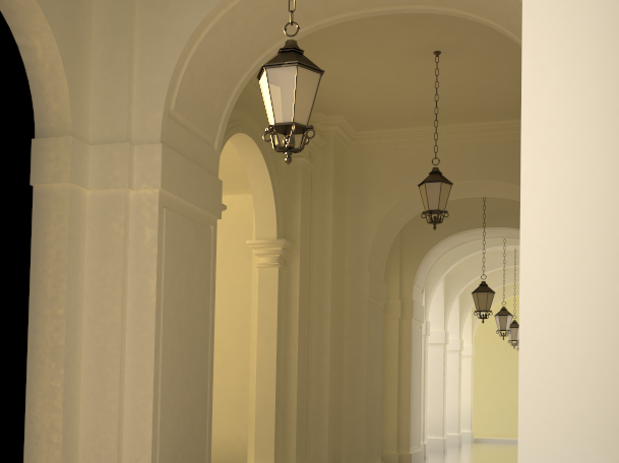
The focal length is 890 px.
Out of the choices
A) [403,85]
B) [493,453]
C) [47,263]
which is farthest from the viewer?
[493,453]

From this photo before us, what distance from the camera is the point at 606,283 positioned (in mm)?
2836

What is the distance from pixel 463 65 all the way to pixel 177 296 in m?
6.79

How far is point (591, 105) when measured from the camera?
9.71 feet

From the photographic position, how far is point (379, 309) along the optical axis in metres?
17.4

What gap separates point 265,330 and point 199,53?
21.8 feet

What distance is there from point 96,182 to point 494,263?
22.4m

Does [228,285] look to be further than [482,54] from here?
Yes

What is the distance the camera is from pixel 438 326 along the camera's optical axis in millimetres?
29476

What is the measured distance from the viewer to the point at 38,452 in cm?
791

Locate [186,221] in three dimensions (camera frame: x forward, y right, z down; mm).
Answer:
(9024, -1235, -89)

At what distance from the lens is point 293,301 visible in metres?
15.0

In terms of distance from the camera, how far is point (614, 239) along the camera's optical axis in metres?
2.86

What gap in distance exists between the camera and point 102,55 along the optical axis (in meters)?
8.79

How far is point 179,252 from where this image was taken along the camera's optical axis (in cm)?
883

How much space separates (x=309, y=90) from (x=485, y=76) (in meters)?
8.18

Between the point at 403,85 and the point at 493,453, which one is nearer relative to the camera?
the point at 403,85

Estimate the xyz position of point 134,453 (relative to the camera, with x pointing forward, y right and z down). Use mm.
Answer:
(8062, -1628, 2054)

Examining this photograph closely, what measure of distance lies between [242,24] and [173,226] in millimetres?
2119

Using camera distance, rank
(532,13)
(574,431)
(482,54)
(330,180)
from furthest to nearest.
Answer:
(330,180) > (482,54) > (532,13) > (574,431)

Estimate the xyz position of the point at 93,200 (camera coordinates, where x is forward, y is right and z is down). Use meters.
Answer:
(8.55, -2.06, -0.29)

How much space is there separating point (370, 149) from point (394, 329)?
17.5 feet

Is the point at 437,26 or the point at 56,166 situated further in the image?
the point at 437,26
